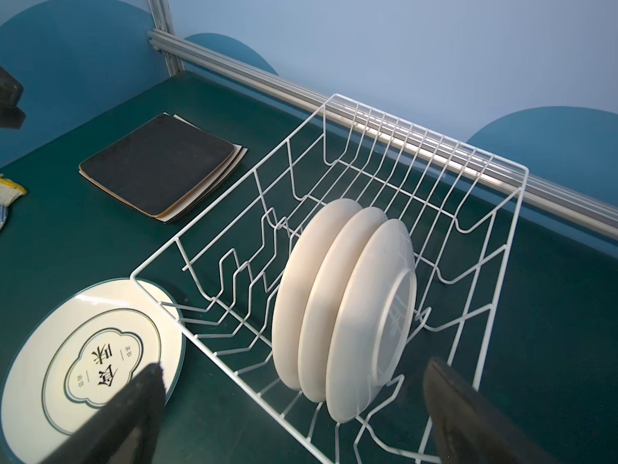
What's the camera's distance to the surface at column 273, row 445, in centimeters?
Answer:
31.6
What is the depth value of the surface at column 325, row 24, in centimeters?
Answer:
51.1
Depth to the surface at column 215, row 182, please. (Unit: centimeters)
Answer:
49.2
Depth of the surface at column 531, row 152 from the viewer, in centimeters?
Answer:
48.2
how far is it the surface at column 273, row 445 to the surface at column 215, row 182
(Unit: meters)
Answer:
0.373
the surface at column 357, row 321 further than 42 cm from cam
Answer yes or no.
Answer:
No.
